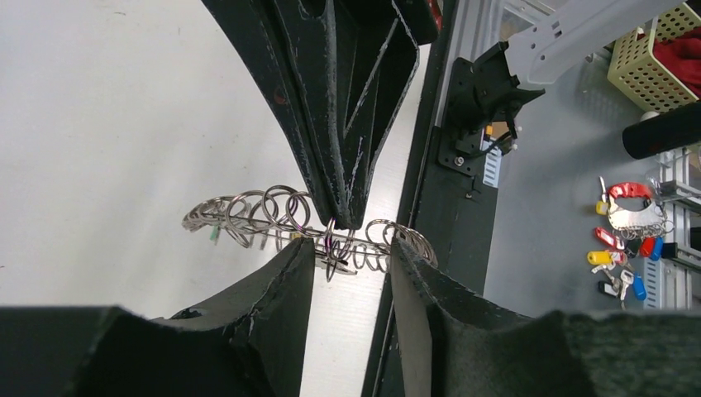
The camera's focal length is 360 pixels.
Point (489,291) lies at roughly 20.9 inches from the camera.
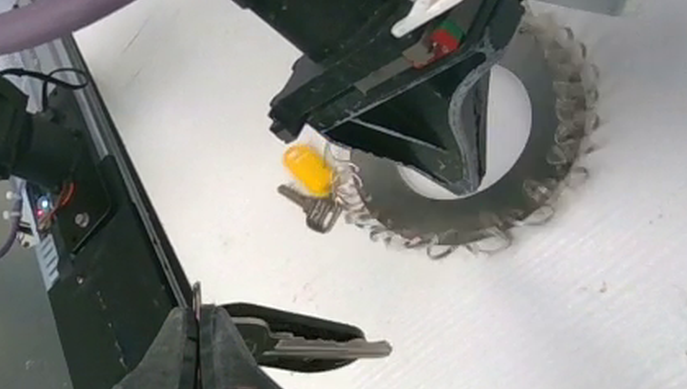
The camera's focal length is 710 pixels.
Point (444,344) lies at roughly 15.8 inches from the camera.
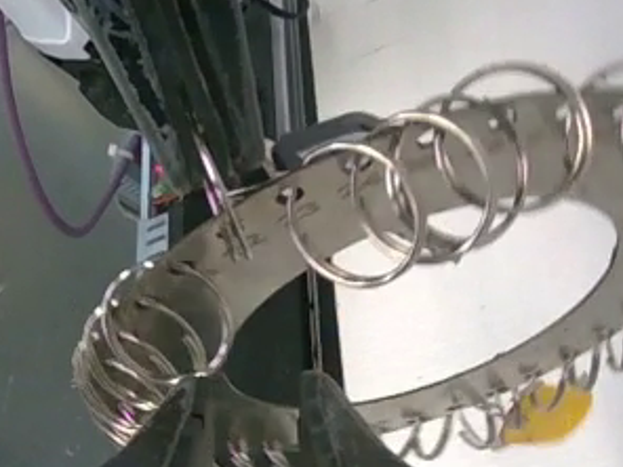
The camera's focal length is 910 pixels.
Point (525,238) lies at roughly 18.1 inches from the camera.
